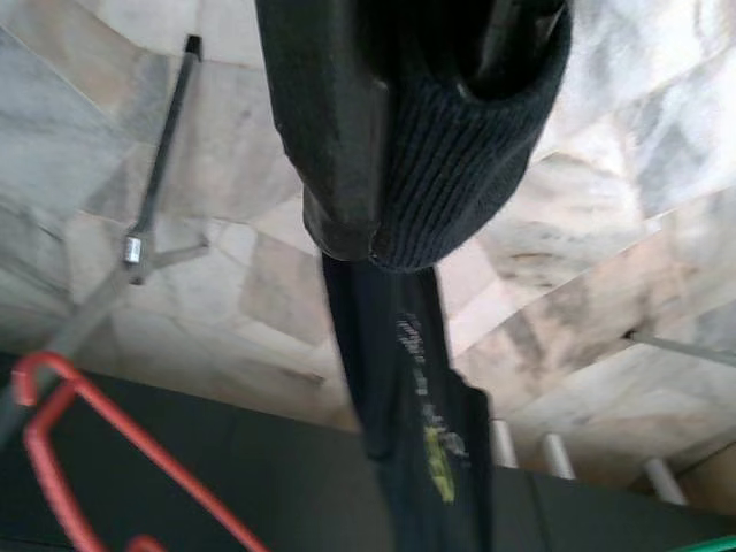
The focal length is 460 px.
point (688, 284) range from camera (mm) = 1060
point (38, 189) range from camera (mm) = 937
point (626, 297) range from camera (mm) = 1084
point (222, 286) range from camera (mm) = 1087
